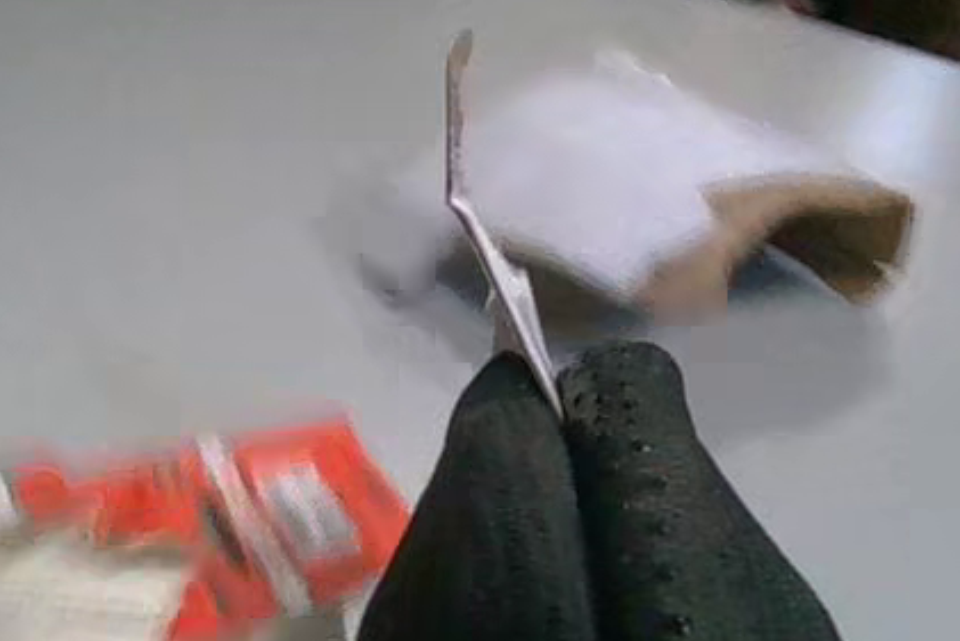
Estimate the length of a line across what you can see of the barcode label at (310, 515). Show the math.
True size ~ 1.8 cm
Edges: (284, 530), (338, 500)
Size in pixels = sqrt((338 - 284)**2 + (530 - 500)**2) = 62 px
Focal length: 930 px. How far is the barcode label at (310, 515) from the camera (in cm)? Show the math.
Depth = focal length * true size / size in pixels = 930 * 1.8 / 62 = 27.0 cm
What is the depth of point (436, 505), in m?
0.070
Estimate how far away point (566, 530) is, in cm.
6.6
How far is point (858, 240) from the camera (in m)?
0.412
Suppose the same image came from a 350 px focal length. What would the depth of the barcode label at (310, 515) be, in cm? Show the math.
Depth = focal length * true size / size in pixels = 350 * 1.8 / 62 = 10.2 cm
